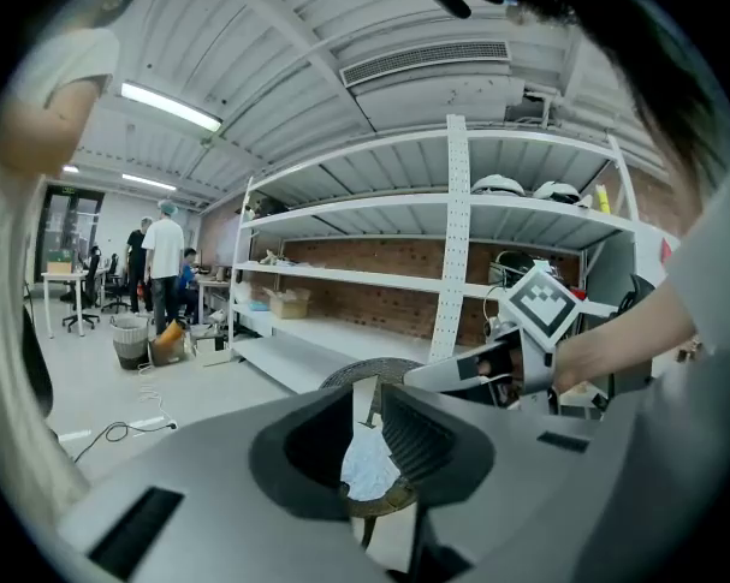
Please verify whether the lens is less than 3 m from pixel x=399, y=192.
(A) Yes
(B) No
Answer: (A)
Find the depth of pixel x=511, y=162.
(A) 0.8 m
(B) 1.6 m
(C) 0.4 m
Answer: (A)
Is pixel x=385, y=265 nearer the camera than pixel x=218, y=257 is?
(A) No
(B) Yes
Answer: (B)
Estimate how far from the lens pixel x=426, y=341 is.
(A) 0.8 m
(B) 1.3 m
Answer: (B)
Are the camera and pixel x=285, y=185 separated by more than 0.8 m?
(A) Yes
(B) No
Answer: (A)
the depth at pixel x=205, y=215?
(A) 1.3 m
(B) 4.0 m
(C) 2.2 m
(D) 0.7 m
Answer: (B)
